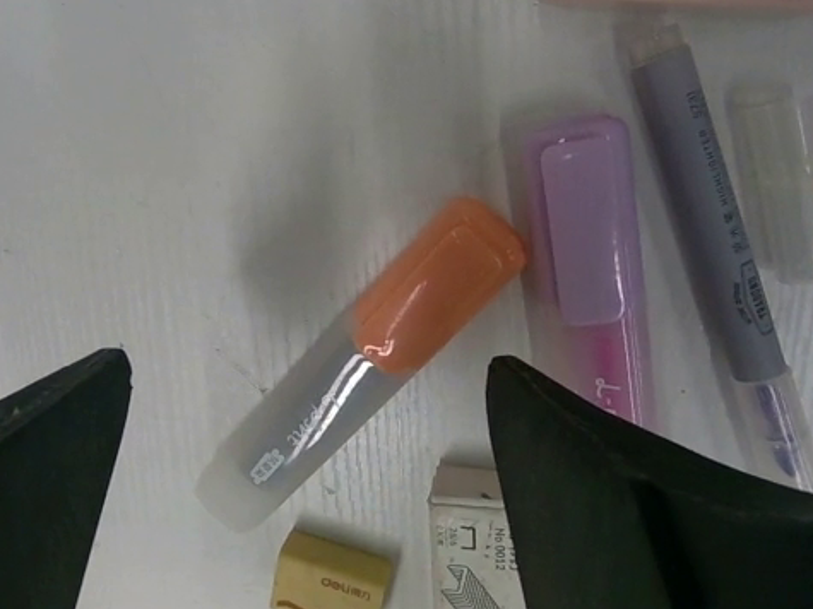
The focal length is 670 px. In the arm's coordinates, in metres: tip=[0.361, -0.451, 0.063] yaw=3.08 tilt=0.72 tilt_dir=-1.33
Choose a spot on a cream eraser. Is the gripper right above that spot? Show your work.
Cream eraser: at (329, 584)
Where the gripper would land: (339, 326)
Gap right in the image ≈ 0.000 m
Gap up in the image ≈ -0.075 m
Image right, in the arm's axes = (cos(yaw), sin(yaw)) = (cos(3.08), sin(3.08)) = (-0.998, 0.062)
Image up, in the arm's axes = (-sin(yaw), cos(yaw)) = (-0.062, -0.998)
Move = gap right × image right + gap up × image up = 0.000 × (-0.998, 0.062) + (-0.075) × (-0.062, -0.998) = (0.005, 0.075) m
Target = tip + move = (0.361, -0.451) + (0.005, 0.075) = (0.366, -0.376) m
Length of the move = √(0.005² + 0.075²) = 0.075 m
Lined up (within 0.02 m)? 0.075 ≥ 0.02, so no
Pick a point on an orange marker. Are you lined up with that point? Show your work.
Orange marker: at (466, 255)
Where the gripper would land: (339, 326)
Gap right in the image ≈ 0.034 m
Gap up in the image ≈ 0.023 m
Image right, in the arm's axes = (cos(yaw), sin(yaw)) = (cos(3.08), sin(3.08)) = (-0.998, 0.062)
Image up, in the arm's axes = (-sin(yaw), cos(yaw)) = (-0.062, -0.998)
Move = gap right × image right + gap up × image up = 0.034 × (-0.998, 0.062) + 0.023 × (-0.062, -0.998) = (-0.035, -0.021) m
Target = tip + move = (0.361, -0.451) + (-0.035, -0.021) = (0.326, -0.472) m
Length of the move = √((-0.035)² + (-0.021)²) = 0.041 m
Lined up (within 0.02 m)? 0.041 ≥ 0.02, so no
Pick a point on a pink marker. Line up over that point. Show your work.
Pink marker: at (587, 310)
Where the gripper would land: (339, 326)
Gap right in the image ≈ 0.060 m
Gap up in the image ≈ 0.012 m
Image right, in the arm's axes = (cos(yaw), sin(yaw)) = (cos(3.08), sin(3.08)) = (-0.998, 0.062)
Image up, in the arm's axes = (-sin(yaw), cos(yaw)) = (-0.062, -0.998)
Move = gap right × image right + gap up × image up = 0.060 × (-0.998, 0.062) + 0.012 × (-0.062, -0.998) = (-0.061, -0.008) m
Target = tip + move = (0.361, -0.451) + (-0.061, -0.008) = (0.300, -0.459) m
Length of the move = √((-0.061)² + (-0.008)²) = 0.062 m
Lined up to begin with (within 0.02 m)? 0.062 ≥ 0.02, so no
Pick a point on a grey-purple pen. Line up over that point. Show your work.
Grey-purple pen: at (724, 277)
Where the gripper would land: (339, 326)
Gap right in the image ≈ 0.089 m
Gap up in the image ≈ 0.020 m
Image right, in the arm's axes = (cos(yaw), sin(yaw)) = (cos(3.08), sin(3.08)) = (-0.998, 0.062)
Image up, in the arm's axes = (-sin(yaw), cos(yaw)) = (-0.062, -0.998)
Move = gap right × image right + gap up × image up = 0.089 × (-0.998, 0.062) + 0.020 × (-0.062, -0.998) = (-0.090, -0.014) m
Target = tip + move = (0.361, -0.451) + (-0.090, -0.014) = (0.271, -0.465) m
Length of the move = √((-0.090)² + (-0.014)²) = 0.091 m
Lined up to begin with (within 0.02 m)? 0.091 ≥ 0.02, so no
